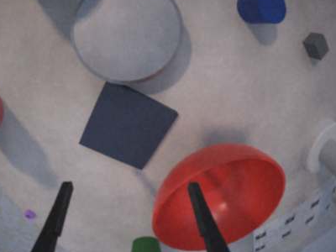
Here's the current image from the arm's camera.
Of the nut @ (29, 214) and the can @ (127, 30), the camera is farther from the nut.
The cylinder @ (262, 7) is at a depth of 127 millimetres.
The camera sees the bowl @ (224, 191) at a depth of 251 millimetres.
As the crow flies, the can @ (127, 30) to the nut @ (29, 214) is 293 millimetres.
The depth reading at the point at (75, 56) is 156 millimetres.
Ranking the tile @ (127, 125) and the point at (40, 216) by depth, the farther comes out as the point at (40, 216).
